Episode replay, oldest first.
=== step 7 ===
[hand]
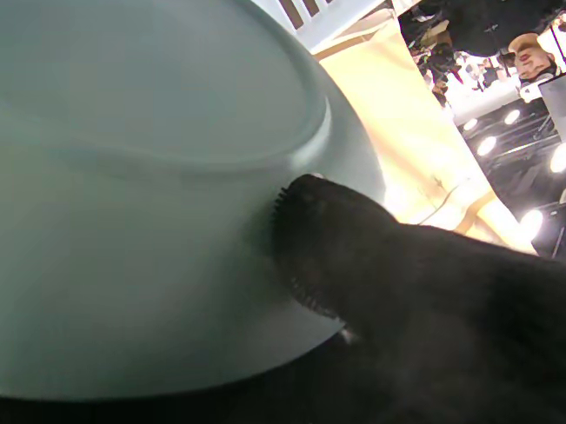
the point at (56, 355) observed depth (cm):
8
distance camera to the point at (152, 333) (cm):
9
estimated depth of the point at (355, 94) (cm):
89
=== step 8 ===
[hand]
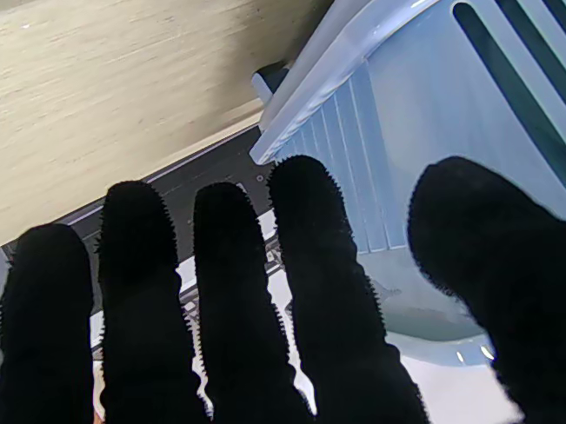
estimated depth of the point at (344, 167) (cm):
28
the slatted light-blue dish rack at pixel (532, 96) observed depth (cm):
20
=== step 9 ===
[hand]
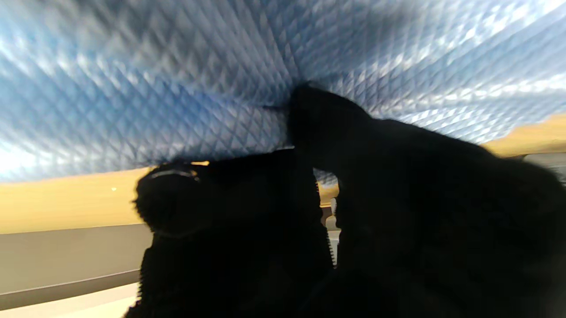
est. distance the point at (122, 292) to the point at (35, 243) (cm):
19
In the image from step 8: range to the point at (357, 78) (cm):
25
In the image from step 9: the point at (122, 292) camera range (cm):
49
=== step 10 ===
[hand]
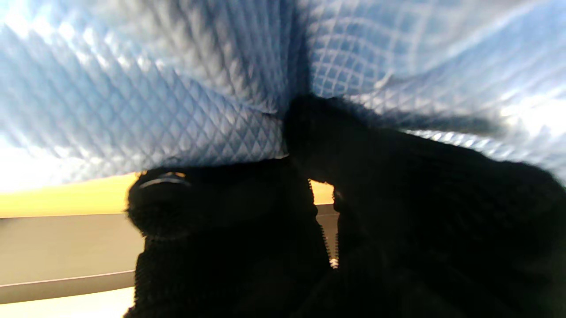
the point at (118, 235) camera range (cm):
45
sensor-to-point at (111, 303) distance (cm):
40
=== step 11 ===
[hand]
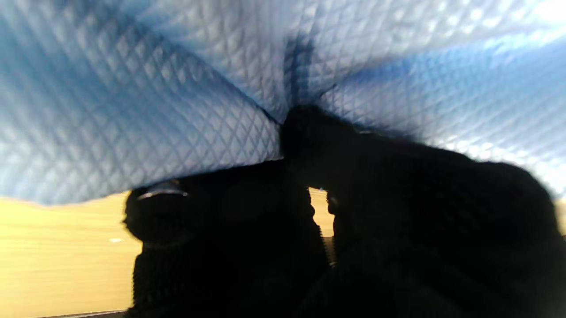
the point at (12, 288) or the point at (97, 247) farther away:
point at (12, 288)
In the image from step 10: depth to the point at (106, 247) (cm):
44
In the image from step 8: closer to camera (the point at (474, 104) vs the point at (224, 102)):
point at (474, 104)
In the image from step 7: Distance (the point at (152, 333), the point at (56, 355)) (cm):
2
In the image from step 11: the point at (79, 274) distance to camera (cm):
20
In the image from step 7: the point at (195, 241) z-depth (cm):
10
